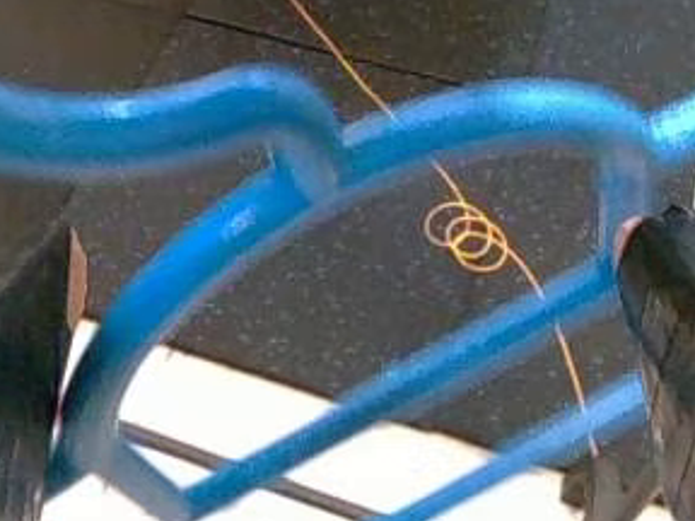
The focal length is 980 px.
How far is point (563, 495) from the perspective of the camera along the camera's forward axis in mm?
924

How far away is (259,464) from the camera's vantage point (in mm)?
137

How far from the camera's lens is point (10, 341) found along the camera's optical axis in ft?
0.260

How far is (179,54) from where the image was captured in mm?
1179

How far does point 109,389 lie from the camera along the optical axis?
10.2 centimetres

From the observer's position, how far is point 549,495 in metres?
0.928

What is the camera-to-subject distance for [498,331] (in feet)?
0.471

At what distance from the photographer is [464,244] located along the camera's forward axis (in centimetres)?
105.1

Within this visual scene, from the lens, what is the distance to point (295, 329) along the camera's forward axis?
99.1cm

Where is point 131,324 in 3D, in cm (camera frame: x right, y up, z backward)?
(-2.2, -0.6, -9.9)
